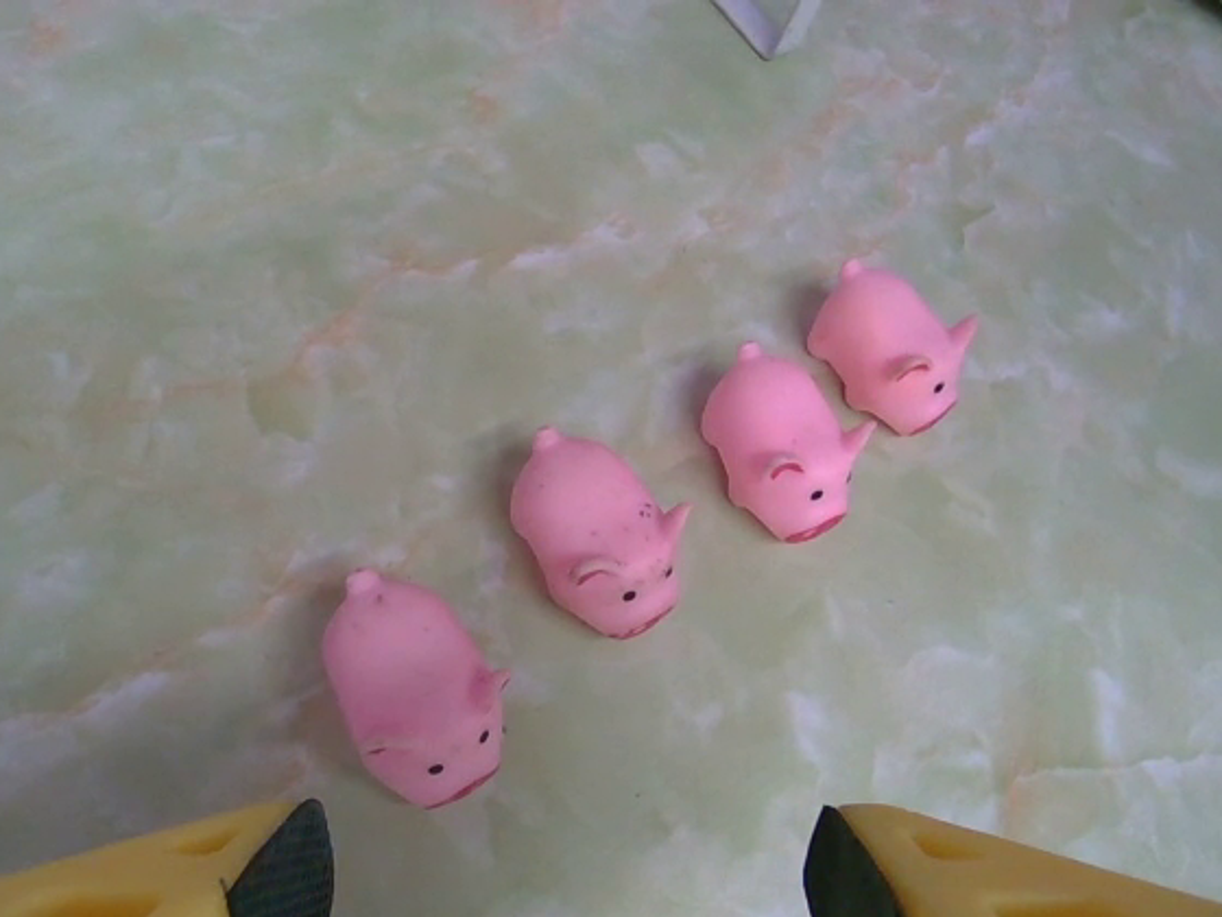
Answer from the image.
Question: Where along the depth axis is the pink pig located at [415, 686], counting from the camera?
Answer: 16.7 cm

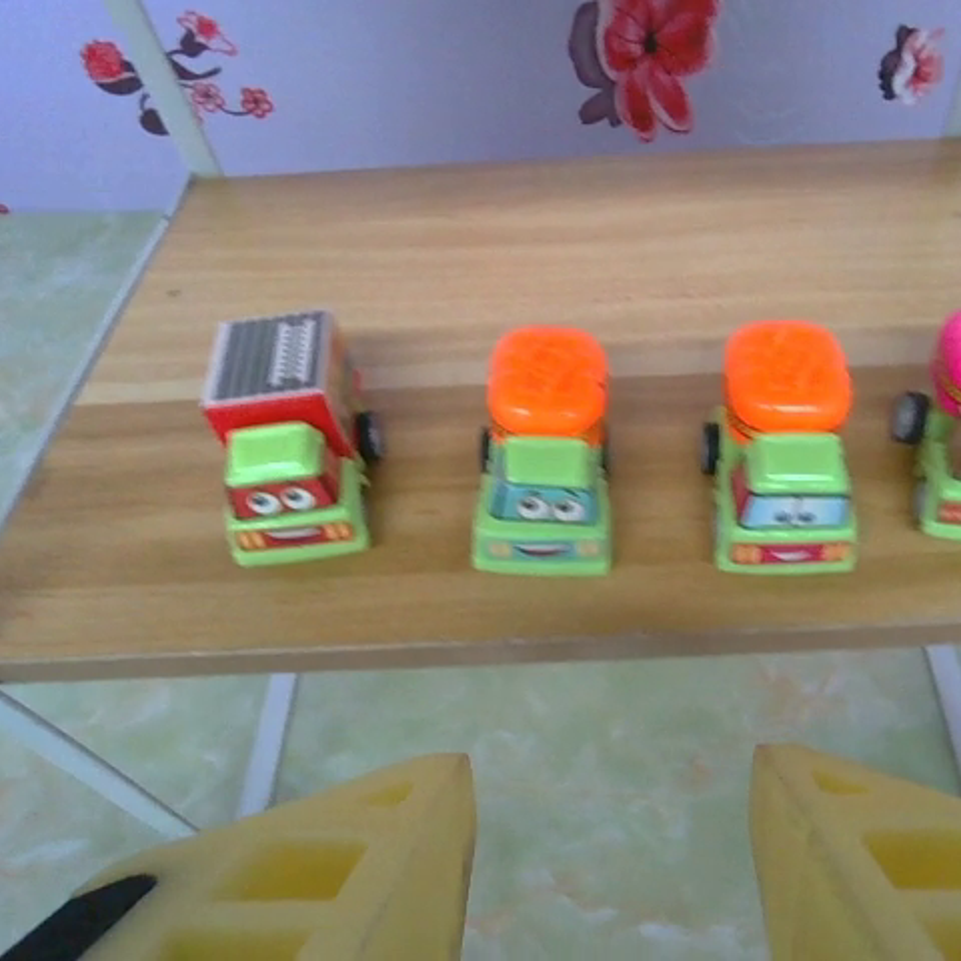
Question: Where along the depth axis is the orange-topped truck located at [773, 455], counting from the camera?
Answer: 15.8 cm

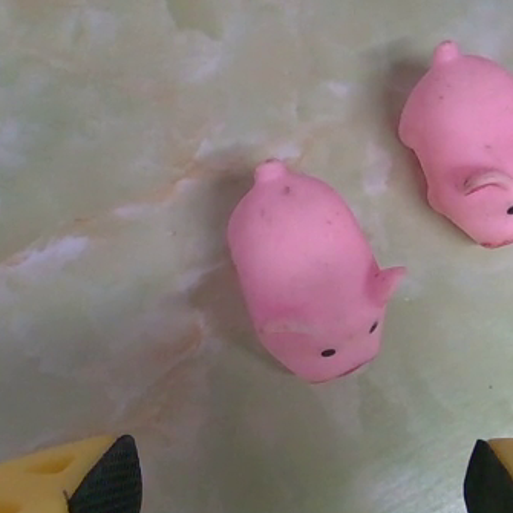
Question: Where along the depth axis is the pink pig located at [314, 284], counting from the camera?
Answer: 12.4 cm

